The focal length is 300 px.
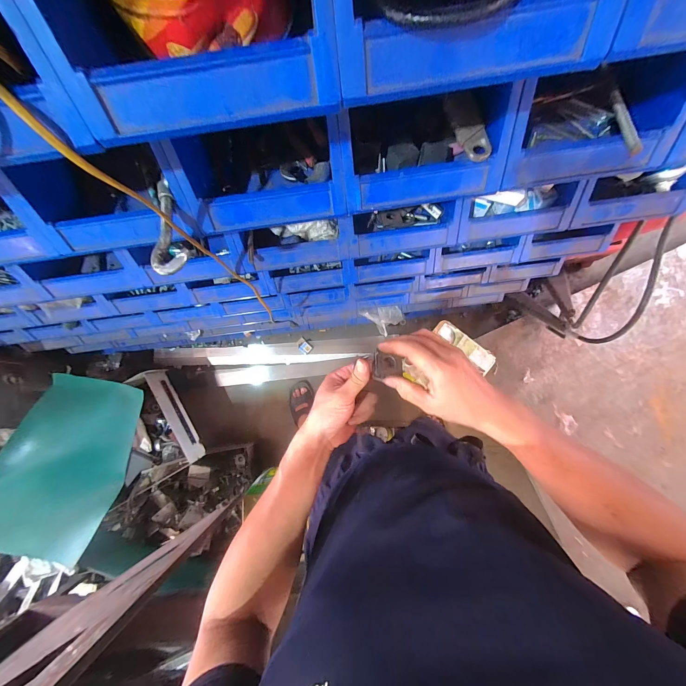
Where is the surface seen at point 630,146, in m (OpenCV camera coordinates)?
(0.347, -0.236, 0.357)

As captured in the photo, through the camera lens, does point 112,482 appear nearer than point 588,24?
No

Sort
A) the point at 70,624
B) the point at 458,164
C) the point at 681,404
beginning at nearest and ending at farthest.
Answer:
the point at 458,164 → the point at 70,624 → the point at 681,404

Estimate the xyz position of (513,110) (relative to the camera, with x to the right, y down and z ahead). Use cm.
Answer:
(19.8, -27.0, 34.4)

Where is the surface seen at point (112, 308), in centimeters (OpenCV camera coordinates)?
(-59.5, -8.8, 76.4)

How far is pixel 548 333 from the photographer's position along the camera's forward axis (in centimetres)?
116.6

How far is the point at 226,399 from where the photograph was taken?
1473mm

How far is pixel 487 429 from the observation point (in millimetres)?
353

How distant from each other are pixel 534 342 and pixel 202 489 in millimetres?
1509

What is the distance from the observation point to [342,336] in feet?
4.803

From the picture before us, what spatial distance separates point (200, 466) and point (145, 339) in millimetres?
587

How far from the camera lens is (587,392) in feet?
3.811

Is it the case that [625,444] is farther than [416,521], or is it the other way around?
[625,444]

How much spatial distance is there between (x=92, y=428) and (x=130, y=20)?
1.445m

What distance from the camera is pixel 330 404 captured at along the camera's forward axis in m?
0.390

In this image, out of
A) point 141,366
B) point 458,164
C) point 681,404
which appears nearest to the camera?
point 458,164

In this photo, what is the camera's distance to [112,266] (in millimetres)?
639

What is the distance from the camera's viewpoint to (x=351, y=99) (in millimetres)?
241

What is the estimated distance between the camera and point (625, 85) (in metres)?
0.387

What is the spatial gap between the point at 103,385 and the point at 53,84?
125.7 centimetres

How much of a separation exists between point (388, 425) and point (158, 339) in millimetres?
1051

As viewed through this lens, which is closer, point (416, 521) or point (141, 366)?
point (416, 521)

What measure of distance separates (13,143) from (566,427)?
60.07 inches
